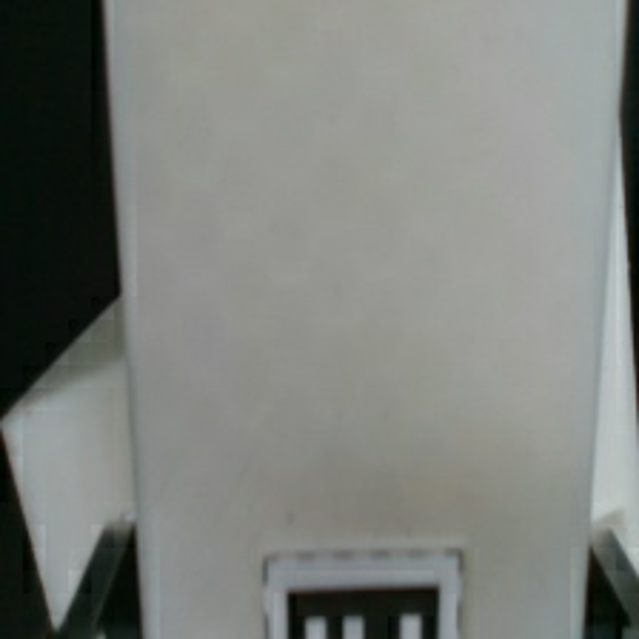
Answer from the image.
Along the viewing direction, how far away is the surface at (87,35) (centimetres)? 20.0 cm
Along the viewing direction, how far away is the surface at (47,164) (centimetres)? 20.8 cm
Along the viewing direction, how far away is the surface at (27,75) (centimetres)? 20.3 cm
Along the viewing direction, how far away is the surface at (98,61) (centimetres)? 20.0 cm
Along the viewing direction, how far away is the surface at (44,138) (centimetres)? 20.6 cm
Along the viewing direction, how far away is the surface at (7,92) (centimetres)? 20.3 cm
